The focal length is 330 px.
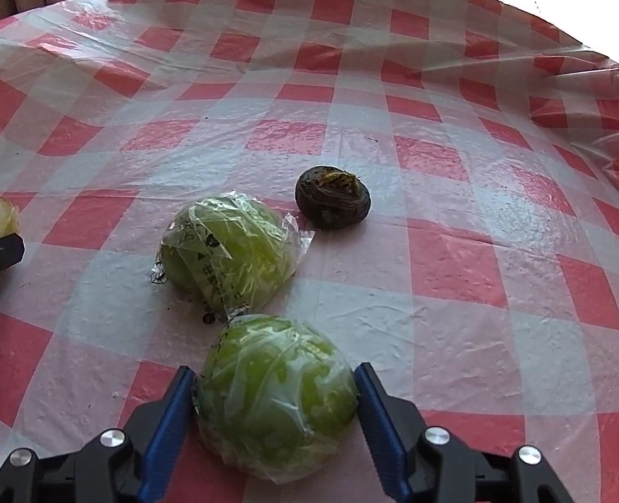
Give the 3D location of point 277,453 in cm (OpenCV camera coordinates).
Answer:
(-0.8, 5.8, 8.3)

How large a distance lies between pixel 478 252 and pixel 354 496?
0.482 ft

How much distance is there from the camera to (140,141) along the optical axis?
10.14 inches

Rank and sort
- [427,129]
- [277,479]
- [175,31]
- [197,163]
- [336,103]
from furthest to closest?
[175,31] > [336,103] > [427,129] > [197,163] > [277,479]

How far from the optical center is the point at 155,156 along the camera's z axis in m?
0.236

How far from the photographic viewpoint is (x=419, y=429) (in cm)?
7.9

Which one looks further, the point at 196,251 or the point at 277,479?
the point at 196,251

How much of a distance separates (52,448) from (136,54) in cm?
44.7

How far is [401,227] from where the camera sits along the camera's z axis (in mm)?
188

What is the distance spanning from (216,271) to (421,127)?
0.253 meters

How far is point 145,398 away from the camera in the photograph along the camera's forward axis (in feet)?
0.371

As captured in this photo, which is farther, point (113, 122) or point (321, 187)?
point (113, 122)

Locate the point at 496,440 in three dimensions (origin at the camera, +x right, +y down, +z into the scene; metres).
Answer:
(0.081, 0.075, 0.107)

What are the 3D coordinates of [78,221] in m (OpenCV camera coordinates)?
(-0.153, -0.024, 0.185)

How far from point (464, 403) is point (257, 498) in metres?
0.091

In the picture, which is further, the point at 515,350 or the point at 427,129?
the point at 427,129

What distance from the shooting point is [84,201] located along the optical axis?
0.199 meters

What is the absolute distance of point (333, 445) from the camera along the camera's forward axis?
0.298ft

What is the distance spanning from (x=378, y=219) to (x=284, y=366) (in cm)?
12.1

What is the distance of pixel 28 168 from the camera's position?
0.236 meters

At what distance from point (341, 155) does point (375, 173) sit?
0.101 ft

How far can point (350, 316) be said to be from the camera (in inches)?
5.74

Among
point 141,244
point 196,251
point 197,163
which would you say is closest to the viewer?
point 196,251
